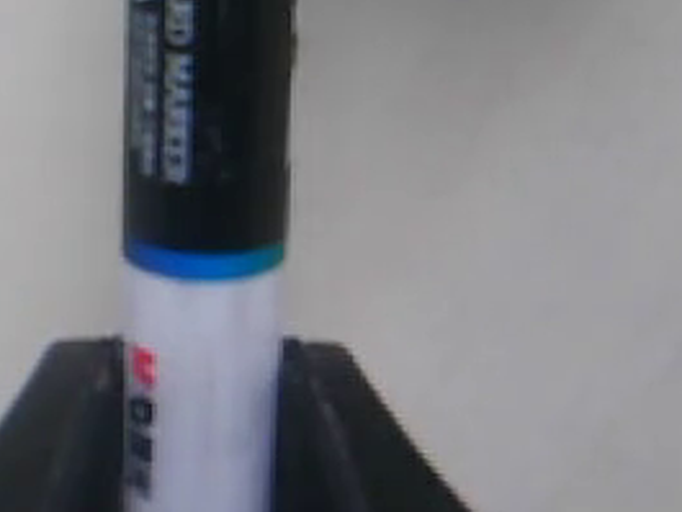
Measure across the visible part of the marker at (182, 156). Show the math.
Real span ≈ 1.2 cm
Endpoints: (125, 155), (285, 158)
Apparent span = √((285 − 125)² + (158 − 155)²) = 160 px
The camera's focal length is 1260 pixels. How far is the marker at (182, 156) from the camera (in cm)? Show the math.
Depth = focal length × real span / apparent span = 1260 × 1.2 / 160 = 9.4 cm
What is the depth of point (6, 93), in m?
0.203
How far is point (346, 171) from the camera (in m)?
0.163
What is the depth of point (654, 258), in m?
0.139
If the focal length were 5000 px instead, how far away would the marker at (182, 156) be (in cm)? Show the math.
Depth = focal length × real span / apparent span = 5000 × 1.2 / 160 = 37.5 cm
